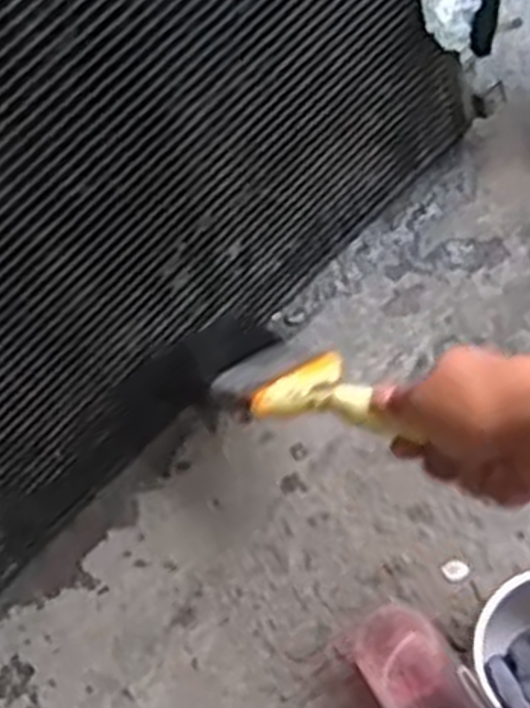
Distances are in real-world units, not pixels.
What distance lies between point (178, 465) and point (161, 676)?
0.127m

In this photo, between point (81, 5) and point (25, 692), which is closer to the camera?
point (81, 5)

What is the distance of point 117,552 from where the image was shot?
2.097 feet

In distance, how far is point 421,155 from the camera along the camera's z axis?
71.1 cm

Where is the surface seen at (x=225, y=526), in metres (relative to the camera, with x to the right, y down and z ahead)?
(-0.024, 0.105, 0.645)

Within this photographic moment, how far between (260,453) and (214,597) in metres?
0.092

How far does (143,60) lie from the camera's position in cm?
52.6

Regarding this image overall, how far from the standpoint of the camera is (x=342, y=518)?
0.646 m

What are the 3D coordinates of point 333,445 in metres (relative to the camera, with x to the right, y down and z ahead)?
(0.041, 0.057, 0.658)

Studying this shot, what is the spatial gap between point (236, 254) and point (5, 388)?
16.1 cm

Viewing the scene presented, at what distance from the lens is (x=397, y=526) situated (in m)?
0.643

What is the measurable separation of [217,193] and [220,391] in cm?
11.2

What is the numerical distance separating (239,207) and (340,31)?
0.110 meters

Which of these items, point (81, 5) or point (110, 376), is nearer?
point (81, 5)

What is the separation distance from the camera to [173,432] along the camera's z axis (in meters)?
0.663

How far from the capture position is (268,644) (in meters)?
0.623

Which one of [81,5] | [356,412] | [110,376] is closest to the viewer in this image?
[81,5]

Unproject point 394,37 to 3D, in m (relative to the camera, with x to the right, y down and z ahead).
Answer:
(0.073, -0.180, 0.633)

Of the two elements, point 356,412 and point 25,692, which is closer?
point 356,412

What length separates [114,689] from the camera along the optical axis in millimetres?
612

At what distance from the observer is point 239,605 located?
2.066ft

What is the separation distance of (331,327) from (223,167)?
0.450 feet

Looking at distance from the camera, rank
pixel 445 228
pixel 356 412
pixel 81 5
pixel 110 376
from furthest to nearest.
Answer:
pixel 445 228
pixel 110 376
pixel 356 412
pixel 81 5
